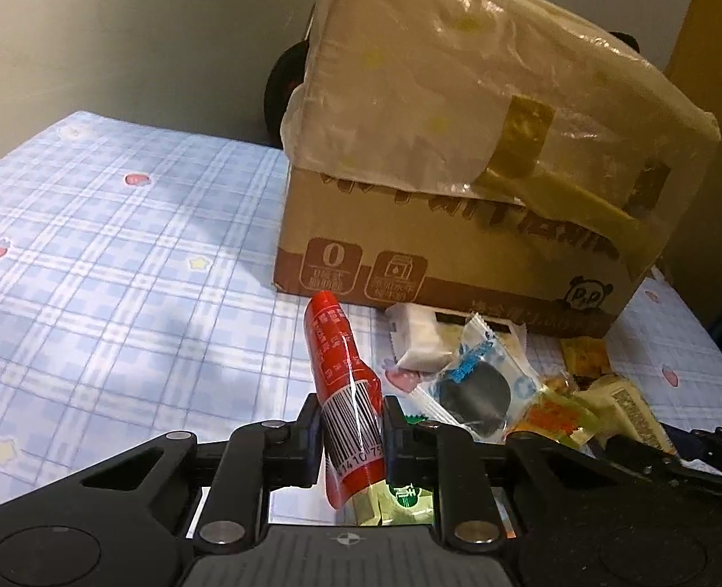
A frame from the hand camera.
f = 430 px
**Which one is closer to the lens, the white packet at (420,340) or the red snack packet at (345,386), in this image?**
the red snack packet

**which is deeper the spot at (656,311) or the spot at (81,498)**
the spot at (656,311)

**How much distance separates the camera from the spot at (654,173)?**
23.8cm

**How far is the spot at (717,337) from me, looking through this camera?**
57.5cm

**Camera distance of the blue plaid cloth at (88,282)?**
25.4cm

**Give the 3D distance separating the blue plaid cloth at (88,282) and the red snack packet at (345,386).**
22.1cm

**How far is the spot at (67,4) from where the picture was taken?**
67.5cm

